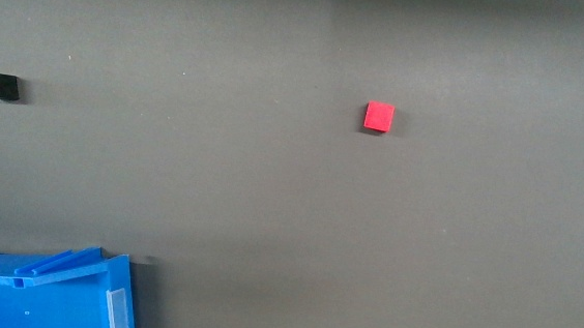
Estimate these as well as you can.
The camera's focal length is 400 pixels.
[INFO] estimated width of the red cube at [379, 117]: 38 mm
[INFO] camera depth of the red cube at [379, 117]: 548 mm
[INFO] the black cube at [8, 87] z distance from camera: 602 mm
